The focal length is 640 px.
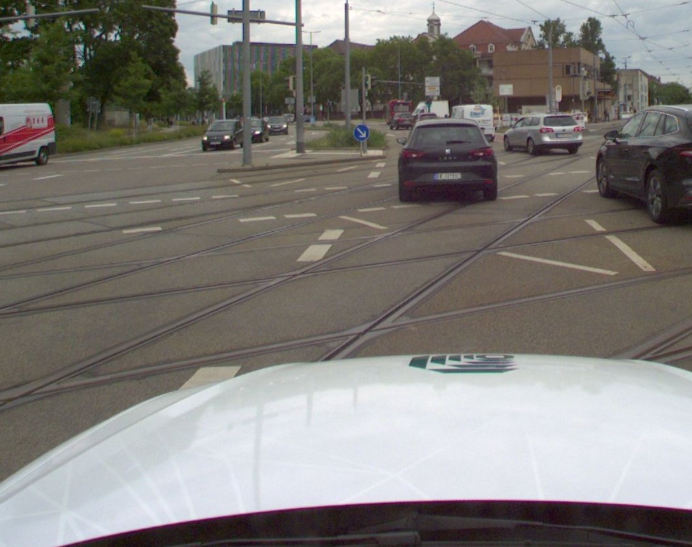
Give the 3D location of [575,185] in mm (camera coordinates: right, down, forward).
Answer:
(4665, -1659, 12435)

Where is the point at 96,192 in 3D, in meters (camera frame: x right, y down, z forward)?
(-5.18, -1.80, 14.66)

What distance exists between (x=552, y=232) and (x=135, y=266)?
4749 mm

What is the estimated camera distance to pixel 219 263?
718cm

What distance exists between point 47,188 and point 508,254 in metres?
13.4

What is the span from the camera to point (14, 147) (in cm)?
2572

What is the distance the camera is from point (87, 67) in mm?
60945

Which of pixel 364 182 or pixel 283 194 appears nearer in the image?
pixel 283 194

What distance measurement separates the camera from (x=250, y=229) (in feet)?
29.8

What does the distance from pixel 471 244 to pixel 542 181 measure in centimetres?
663

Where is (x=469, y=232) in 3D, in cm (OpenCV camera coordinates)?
(157, -49, 806)

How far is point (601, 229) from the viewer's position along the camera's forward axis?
783cm

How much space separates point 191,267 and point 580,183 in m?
8.59

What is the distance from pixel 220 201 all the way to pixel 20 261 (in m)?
4.69

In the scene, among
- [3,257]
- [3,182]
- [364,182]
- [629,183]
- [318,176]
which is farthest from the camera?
[3,182]

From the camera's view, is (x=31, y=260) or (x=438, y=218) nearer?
(x=31, y=260)

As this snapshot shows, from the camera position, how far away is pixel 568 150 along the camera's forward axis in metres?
22.6

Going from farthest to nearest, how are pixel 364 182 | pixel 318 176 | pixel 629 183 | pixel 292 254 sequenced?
pixel 318 176, pixel 364 182, pixel 629 183, pixel 292 254

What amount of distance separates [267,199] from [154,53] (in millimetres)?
59031

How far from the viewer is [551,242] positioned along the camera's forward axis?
724 centimetres

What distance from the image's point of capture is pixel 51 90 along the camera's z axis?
110 ft

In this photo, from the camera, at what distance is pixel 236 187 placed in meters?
14.3

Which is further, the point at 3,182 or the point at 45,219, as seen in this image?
the point at 3,182
